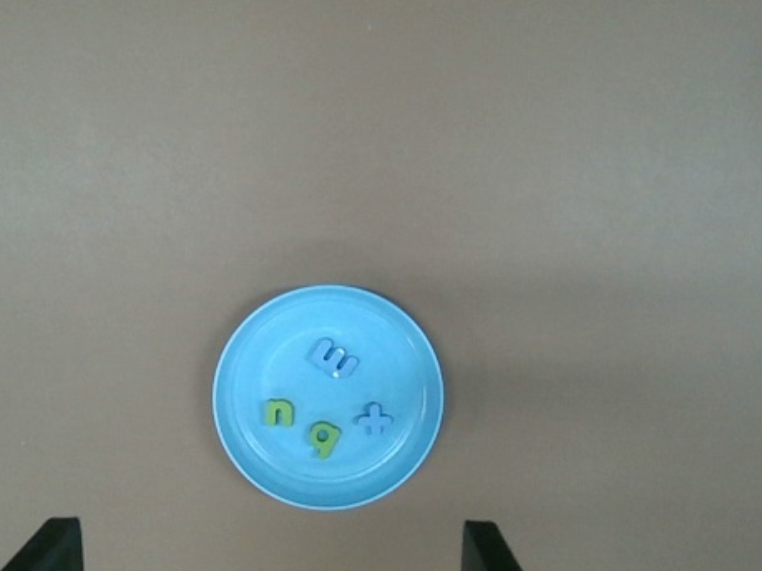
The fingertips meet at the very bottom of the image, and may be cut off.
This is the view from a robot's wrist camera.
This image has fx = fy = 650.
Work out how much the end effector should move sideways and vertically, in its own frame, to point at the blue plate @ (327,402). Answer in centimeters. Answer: Right by 2.3 centimeters, down by 5.3 centimeters
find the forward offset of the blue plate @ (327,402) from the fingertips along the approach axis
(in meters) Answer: 0.409 meters
